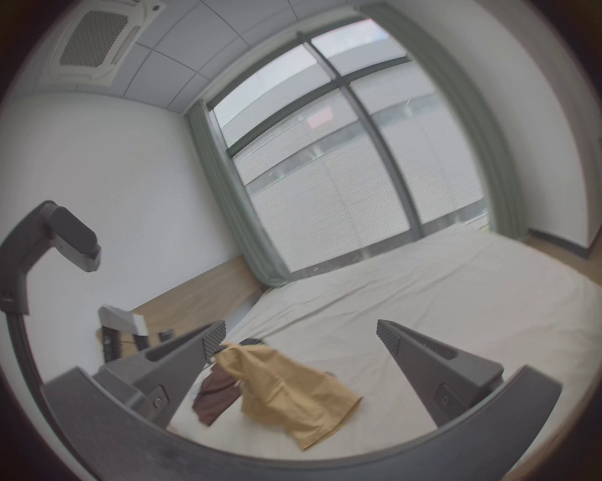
How far from the camera would you say the spot at pixel 336,352 is?
[A] 9 cm
[B] 55 cm
[C] 30 cm
[D] 16 cm

B

For this image, is the spot at pixel 252,260 less than 70 cm away from the camera?
[A] No
[B] Yes

A

Determine whether the spot at pixel 264,151 or the spot at pixel 346,155 is closer to the camera.
[A] the spot at pixel 264,151
[B] the spot at pixel 346,155

B

